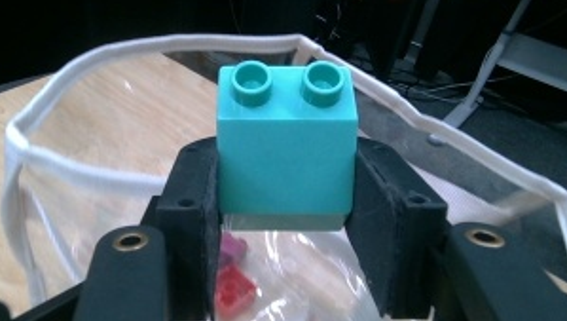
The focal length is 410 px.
depth gap the white hem near (105, 56) vs the teal two-stud brick near (285, 139): 0.14 m
point (393, 245) depth estimate: 0.08 m
point (351, 16) depth beyond point (325, 221): 1.93 m
farther of point (289, 145) and point (361, 86): point (361, 86)
d(the white hem near (105, 56), the teal two-stud brick near (285, 139)): 0.18 m
